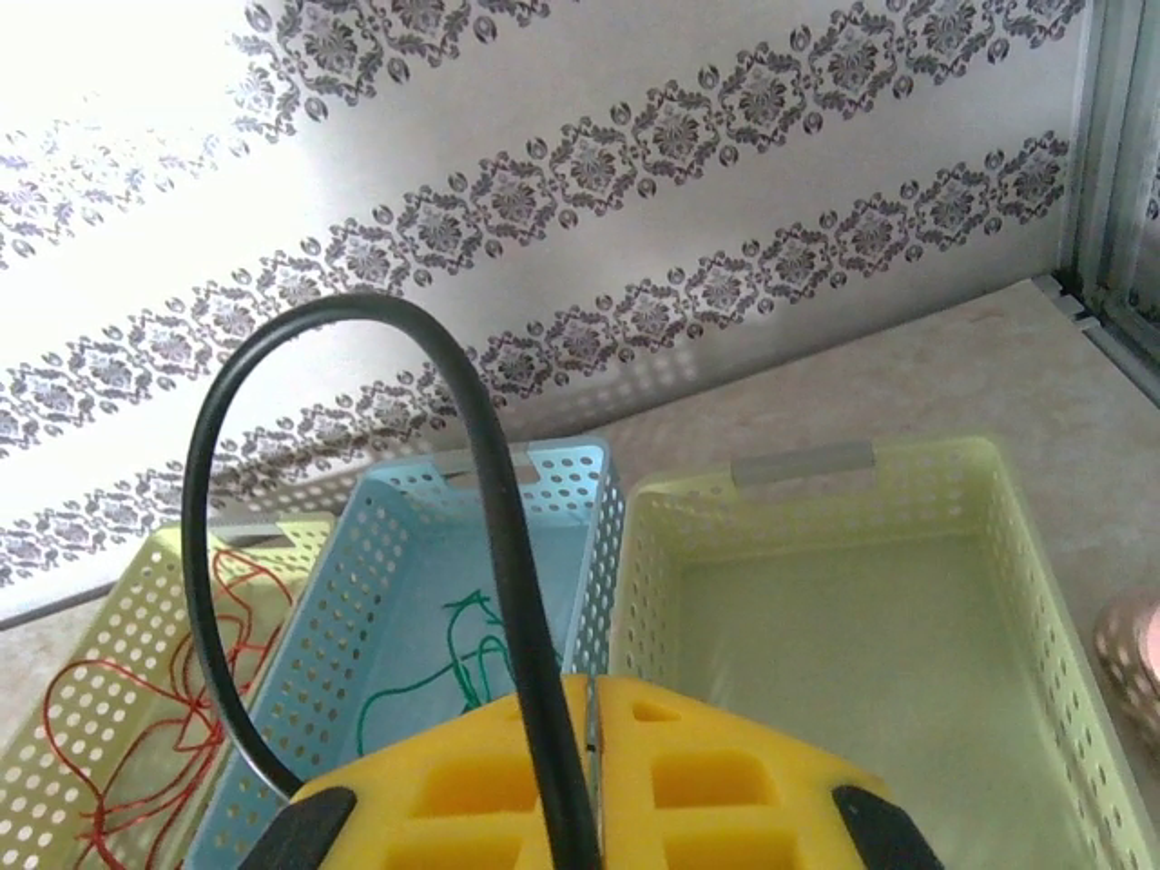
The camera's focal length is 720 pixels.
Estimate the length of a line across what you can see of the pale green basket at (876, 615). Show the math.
Real size: about 21.0 cm
Opposite edges: (611, 653), (1082, 653)
Size in the image = 1082 - 611 = 471 px
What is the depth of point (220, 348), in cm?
56.4
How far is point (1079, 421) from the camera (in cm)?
45.5
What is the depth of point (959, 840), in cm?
33.3
